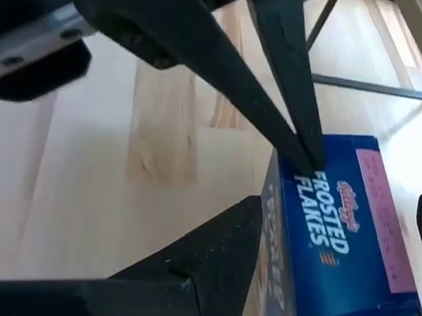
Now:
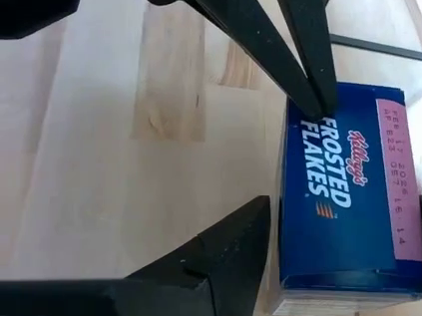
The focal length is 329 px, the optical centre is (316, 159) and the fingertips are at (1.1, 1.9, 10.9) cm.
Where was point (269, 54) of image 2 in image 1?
[264, 119]
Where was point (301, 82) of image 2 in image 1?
[291, 145]
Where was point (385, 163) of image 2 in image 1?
[371, 209]
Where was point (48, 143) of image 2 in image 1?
[44, 186]
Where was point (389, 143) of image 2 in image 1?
[372, 189]
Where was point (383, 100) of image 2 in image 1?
[362, 150]
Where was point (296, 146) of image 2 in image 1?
[294, 200]
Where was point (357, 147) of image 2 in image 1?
[346, 196]
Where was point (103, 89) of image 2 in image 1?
[97, 131]
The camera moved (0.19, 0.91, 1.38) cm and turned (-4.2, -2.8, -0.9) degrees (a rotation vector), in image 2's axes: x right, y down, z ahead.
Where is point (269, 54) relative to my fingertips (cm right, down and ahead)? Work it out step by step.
Same point in image 1: (264, 119)
Lens distortion: small
Without the rotation = (264, 119) rotated by (4.2, 2.8, 0.9) degrees = (281, 94)
Shift in y = 94 - 54 = 40 px
Pixels from centre = 94 - 159 = -65 px
Depth = (focal length * move down - pixels from centre * move ahead) / shift = (329 * 0.91 - (-65) * 1.38) / 40 = (299.39 - (-89.7)) / 40 = 389.09 / 40 = 9.7 cm
Right of the camera = (x - centre x) * depth / focal length = (269 - 316) * 9.7 / 329 = -1.4 cm
Down from the camera = (y - centre y) * depth / focal length = (54 - 159) * 9.7 / 329 = -3.1 cm
From the fingertips = (right, down, depth) - fingertips = (-1.4, -3.1, 9.7) - (1.1, 1.9, 10.9) = (-2.5, -5.0, -1.2) cm
Between the fingers? no
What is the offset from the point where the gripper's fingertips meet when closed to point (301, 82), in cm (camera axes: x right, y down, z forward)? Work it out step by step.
Same point in image 1: (291, 145)
Lens distortion: small
Without the rotation = (291, 145) rotated by (4.2, 2.8, 0.9) degrees = (307, 121)
Shift in y = 121 - 82 = 39 px
Pixels from centre = 121 - 159 = -38 px
Depth = (focal length * move down - pixels from centre * move ahead) / shift = (329 * 0.91 - (-38) * 1.38) / 39 = (299.39 - (-52.44)) / 39 = 351.83 / 39 = 9.0 cm
Right of the camera = (x - centre x) * depth / focal length = (301 - 316) * 9.0 / 329 = -0.4 cm
Down from the camera = (y - centre y) * depth / focal length = (82 - 159) * 9.0 / 329 = -2.1 cm
From the fingertips = (right, down, depth) - fingertips = (-0.4, -2.1, 9.0) - (1.1, 1.9, 10.9) = (-1.5, -4.0, -1.9) cm
Between the fingers? no
